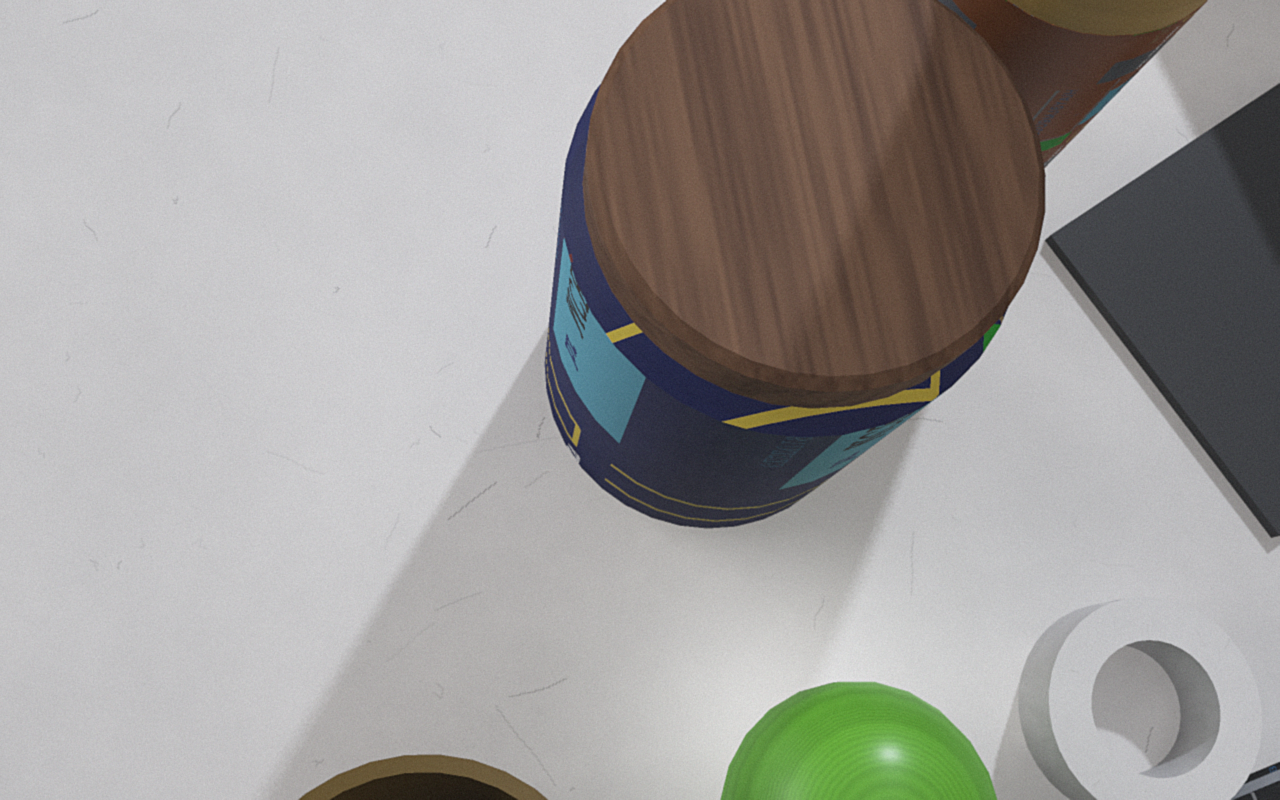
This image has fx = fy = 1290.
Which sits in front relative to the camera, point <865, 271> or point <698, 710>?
Point <865, 271>.
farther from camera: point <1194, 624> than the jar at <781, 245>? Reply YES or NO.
YES.
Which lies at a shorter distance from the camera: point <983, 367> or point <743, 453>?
Point <743, 453>.
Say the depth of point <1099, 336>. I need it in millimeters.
Around 348 mm.
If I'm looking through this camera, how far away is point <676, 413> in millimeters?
Around 222 mm.
